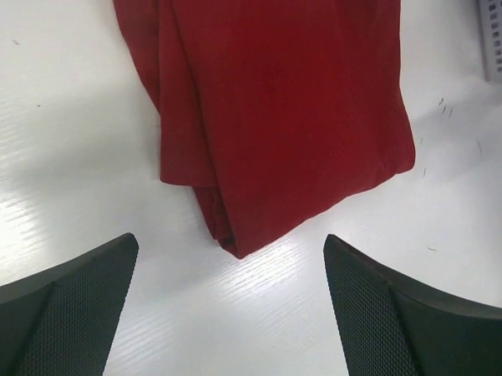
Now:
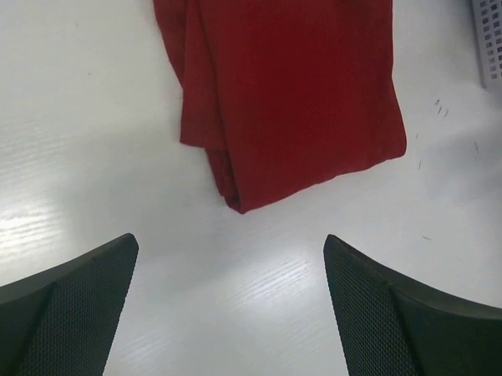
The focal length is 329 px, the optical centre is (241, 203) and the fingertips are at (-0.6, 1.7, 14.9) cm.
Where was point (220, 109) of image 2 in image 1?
[208, 140]
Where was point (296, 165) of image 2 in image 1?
[299, 197]
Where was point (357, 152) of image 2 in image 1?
[365, 171]
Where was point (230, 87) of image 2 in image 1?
[219, 113]
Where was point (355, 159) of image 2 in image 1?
[362, 178]
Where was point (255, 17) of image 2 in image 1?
[244, 22]
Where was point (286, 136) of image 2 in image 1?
[286, 165]
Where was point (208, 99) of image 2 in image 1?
[192, 128]
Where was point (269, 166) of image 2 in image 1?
[268, 202]
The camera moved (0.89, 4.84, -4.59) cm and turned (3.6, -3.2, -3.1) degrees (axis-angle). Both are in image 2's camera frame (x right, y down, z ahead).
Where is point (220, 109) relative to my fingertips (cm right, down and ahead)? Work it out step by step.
In image 1: (208, 140)
Lens distortion: small
With the camera's turn undone = (208, 140) rotated by (-3.6, 3.2, 3.1) degrees = (230, 160)
Disparity in y = 160 - 109 = 51 px
Pixels from centre = 160 - 203 = -43 px
Depth = (focal length * move down - pixels from centre * move ahead) / disparity = (329 * 4.84 - (-43) * (-4.59)) / 51 = (1592.36 - 197.37) / 51 = 1394.99 / 51 = 27.4 cm
Right of the camera = (x - centre x) * depth / focal length = (220 - 241) * 27.4 / 329 = -1.7 cm
Down from the camera = (y - centre y) * depth / focal length = (109 - 203) * 27.4 / 329 = -7.8 cm
Offset = (right, down, depth) - fingertips = (-1.7, -7.8, 27.4) - (-0.6, 1.7, 14.9) = (-1.1, -9.5, 12.5) cm
If I closed now, would that point be between the fingertips? no
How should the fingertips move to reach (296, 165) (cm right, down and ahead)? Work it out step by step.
In image 1: (299, 197)
Lens distortion: small
With the camera's turn undone = (299, 197) rotated by (-3.6, 3.2, 3.1) degrees = (318, 221)
Disparity in y = 221 - 165 = 56 px
Pixels from centre = 221 - 203 = 18 px
Depth = (focal length * move down - pixels from centre * move ahead) / disparity = (329 * 4.84 - 18 * (-4.59)) / 56 = (1592.36 - (-82.62)) / 56 = 1674.98 / 56 = 29.9 cm
Right of the camera = (x - centre x) * depth / focal length = (296 - 241) * 29.9 / 329 = 5.0 cm
Down from the camera = (y - centre y) * depth / focal length = (165 - 203) * 29.9 / 329 = -3.5 cm
Offset = (right, down, depth) - fingertips = (5.0, -3.5, 29.9) - (-0.6, 1.7, 14.9) = (5.6, -5.2, 15.0) cm
If I closed now, would that point be between the fingertips? no
